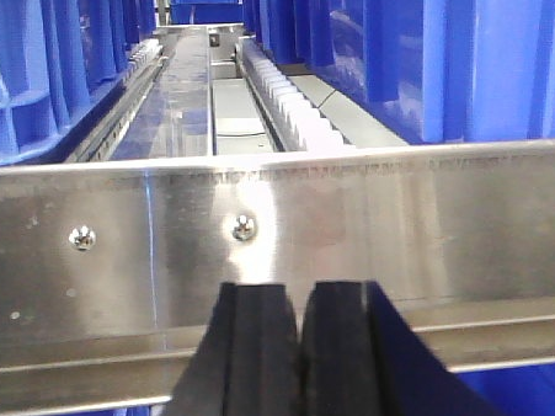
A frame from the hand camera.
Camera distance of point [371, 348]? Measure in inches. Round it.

In this image, the depth of point [371, 348] is roughly 4 inches.

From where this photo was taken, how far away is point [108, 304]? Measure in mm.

The range from the camera to point [108, 304] is 234 millimetres.

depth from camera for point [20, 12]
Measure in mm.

From where the picture was taken, point [20, 12] is about 276 millimetres away.

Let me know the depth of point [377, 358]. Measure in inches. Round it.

From where the picture was taken, point [377, 358] is about 4 inches away.

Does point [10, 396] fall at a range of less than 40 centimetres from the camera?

yes

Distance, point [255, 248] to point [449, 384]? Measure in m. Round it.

The actual distance between point [255, 248] and point [449, 384] is close to 0.16 metres.

